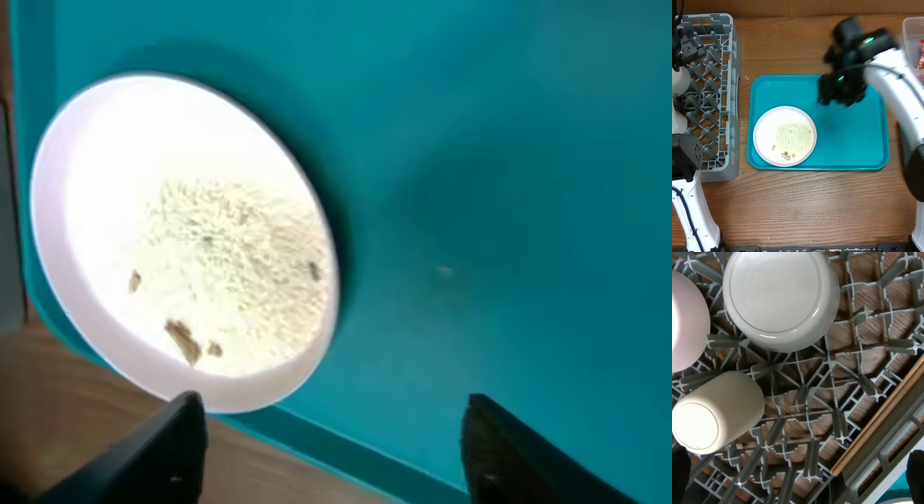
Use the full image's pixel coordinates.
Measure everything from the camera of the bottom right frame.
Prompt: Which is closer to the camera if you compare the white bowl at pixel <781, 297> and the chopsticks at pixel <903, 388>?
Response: white bowl

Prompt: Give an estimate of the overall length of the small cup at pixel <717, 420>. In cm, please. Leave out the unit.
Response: 10.4

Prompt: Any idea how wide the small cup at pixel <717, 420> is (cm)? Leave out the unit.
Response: 6.1

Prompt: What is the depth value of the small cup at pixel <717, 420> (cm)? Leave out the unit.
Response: 19.9

